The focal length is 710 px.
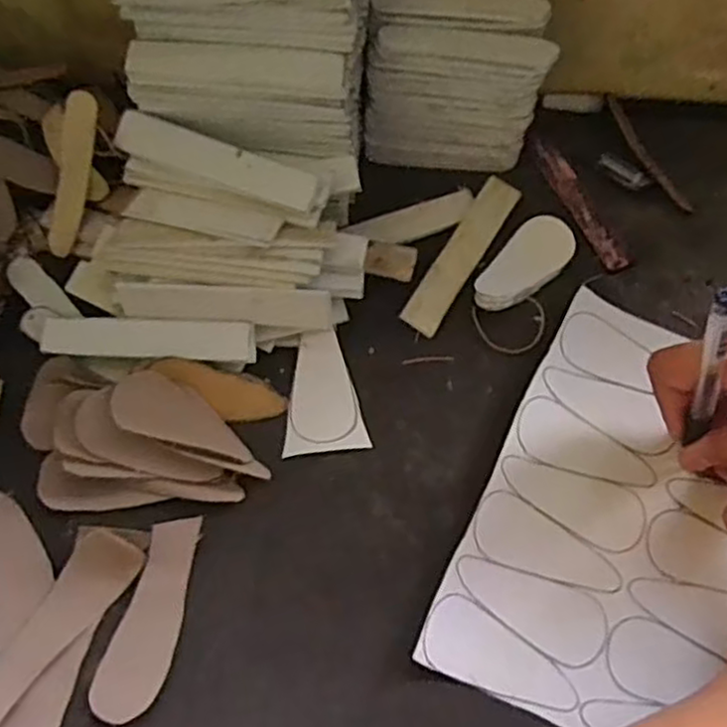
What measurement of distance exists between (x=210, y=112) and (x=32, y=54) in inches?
5.82

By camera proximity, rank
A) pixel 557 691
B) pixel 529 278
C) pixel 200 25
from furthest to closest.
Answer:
pixel 529 278 > pixel 200 25 > pixel 557 691

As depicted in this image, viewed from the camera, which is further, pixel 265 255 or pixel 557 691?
pixel 265 255

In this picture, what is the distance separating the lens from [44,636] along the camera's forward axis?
0.309 metres

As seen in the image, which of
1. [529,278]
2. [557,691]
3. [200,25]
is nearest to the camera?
[557,691]

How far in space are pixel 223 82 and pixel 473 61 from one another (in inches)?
4.98

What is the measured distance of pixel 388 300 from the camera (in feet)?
1.263

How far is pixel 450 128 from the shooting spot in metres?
0.402

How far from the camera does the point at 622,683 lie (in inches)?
12.07

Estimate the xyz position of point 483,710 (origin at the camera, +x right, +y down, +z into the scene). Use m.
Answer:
(0.051, 0.148, 0.304)

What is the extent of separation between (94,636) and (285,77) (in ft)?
0.896

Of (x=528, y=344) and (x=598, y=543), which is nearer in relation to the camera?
(x=598, y=543)

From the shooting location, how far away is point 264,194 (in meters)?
0.356

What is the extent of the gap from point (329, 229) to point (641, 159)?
196 millimetres

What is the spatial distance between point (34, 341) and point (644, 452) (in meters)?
0.314

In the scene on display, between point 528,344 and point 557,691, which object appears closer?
point 557,691

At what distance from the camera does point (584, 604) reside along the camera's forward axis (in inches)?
12.69

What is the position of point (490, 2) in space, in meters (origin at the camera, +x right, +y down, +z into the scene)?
(0.064, -0.182, 0.359)

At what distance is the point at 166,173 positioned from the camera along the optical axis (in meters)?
0.365

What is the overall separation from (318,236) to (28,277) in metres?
0.156

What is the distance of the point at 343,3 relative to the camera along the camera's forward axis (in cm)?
32.3

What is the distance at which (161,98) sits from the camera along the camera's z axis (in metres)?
0.357

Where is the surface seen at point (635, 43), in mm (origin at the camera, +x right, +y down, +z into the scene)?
(155, -183, 408)
